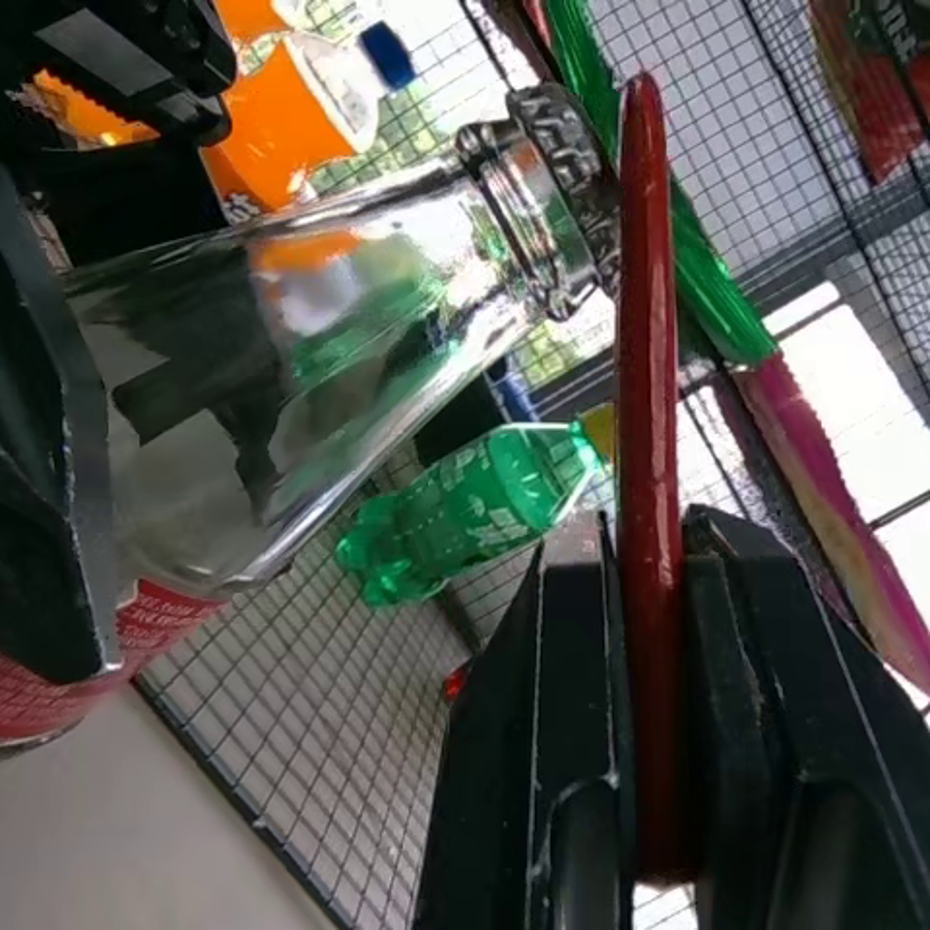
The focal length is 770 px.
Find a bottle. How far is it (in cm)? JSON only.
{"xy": [493, 495], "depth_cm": 38.3}
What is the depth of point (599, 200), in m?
0.128
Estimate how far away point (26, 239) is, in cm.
7.4
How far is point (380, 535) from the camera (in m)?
0.401
